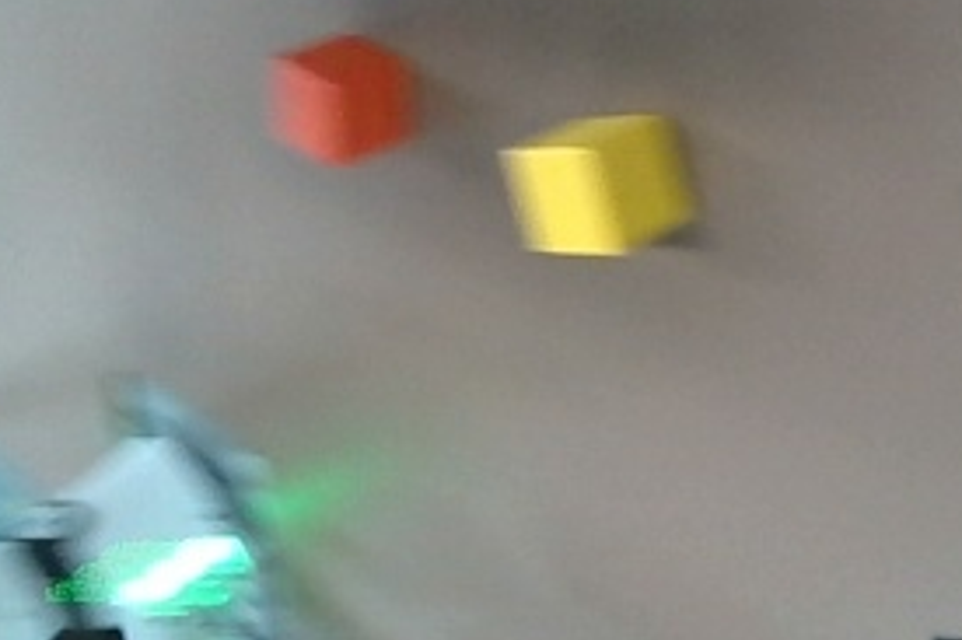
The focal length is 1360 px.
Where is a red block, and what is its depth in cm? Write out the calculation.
Location: (337, 89)
Edges: (274, 99), (411, 99)
Size in pixels = 411 − 274 = 137 px
Actual size ≈ 7.1 cm
Depth = focal length × actual size / size in pixels = 1360 × 7.1 / 137 = 70.5 cm
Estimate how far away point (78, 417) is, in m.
1.250
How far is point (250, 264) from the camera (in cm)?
91.5
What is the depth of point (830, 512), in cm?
62.0
